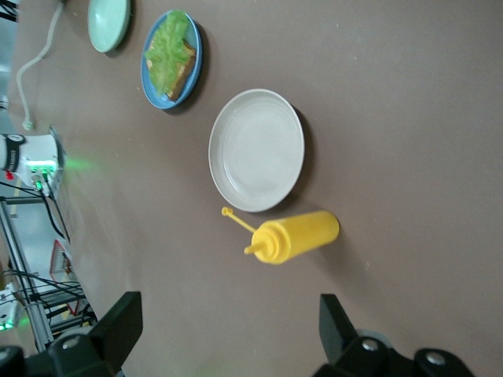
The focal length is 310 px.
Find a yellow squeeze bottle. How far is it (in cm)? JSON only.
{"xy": [281, 239], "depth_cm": 32.2}
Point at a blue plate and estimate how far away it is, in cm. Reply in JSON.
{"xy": [161, 101], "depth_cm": 65.5}
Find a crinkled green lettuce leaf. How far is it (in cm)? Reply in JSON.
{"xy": [168, 54], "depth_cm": 61.1}
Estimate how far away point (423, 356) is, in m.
0.10
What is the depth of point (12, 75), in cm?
141.3
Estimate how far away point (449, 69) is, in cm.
34.3
